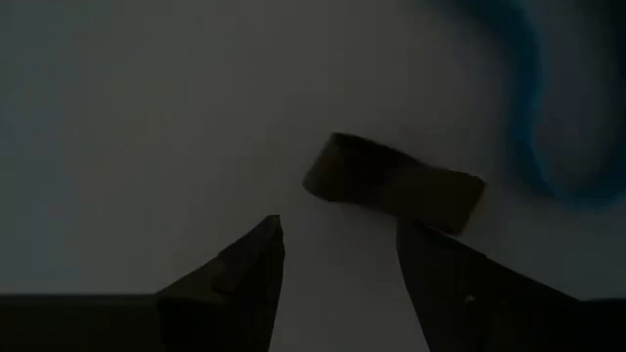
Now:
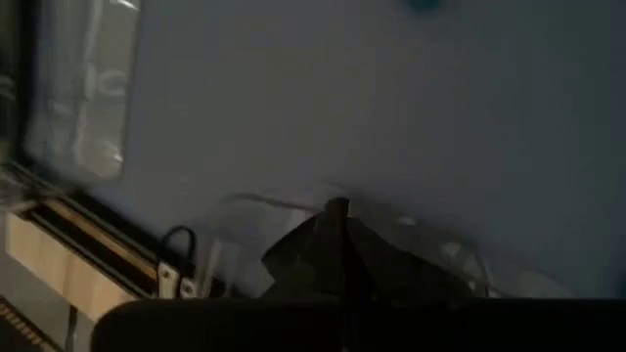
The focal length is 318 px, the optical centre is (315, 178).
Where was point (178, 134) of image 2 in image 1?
out of view
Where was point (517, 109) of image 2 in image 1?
out of view
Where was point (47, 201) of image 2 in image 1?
out of view
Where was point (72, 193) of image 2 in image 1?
out of view
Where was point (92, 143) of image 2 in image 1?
out of view
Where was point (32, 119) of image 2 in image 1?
out of view
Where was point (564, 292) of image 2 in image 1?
out of view
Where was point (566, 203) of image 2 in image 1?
out of view
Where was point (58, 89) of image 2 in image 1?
out of view
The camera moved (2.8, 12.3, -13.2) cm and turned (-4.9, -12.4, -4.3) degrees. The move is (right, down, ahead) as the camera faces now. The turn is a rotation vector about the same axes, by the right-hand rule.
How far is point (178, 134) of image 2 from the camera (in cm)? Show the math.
Same point in image 1: out of view, so can't triangulate
Depth ≈ 32.3 cm
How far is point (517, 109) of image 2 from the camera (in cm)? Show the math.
Same point in image 1: out of view, so can't triangulate
Depth ≈ 21.1 cm
